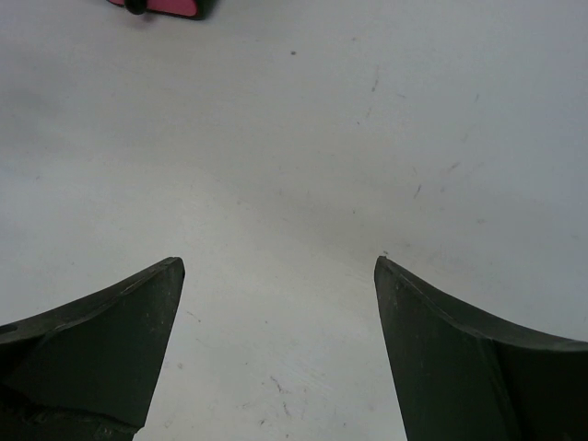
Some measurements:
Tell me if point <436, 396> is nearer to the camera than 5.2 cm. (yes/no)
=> no
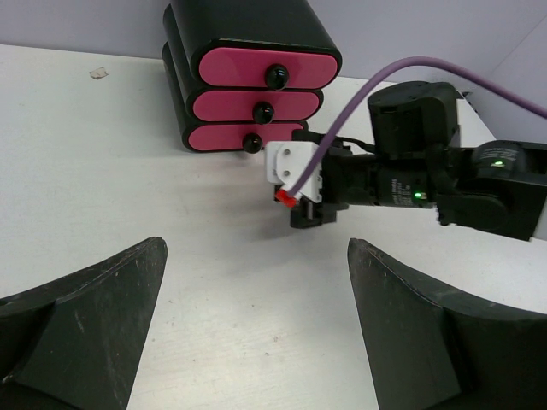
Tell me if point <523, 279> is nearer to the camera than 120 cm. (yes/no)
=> yes
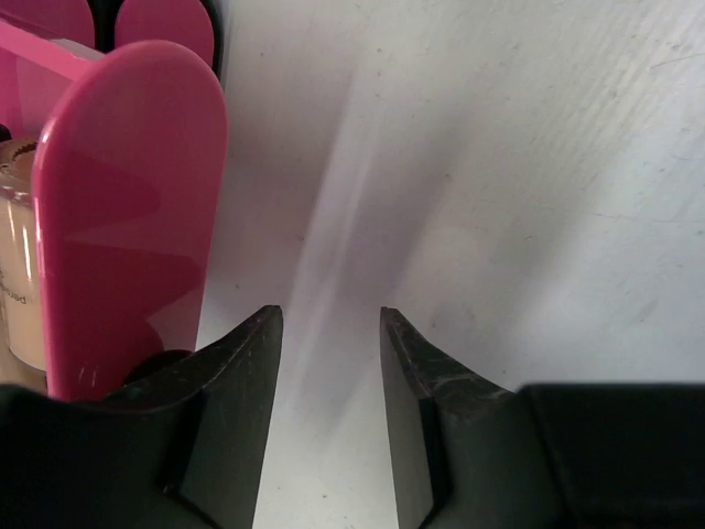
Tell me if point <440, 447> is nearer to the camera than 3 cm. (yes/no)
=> no
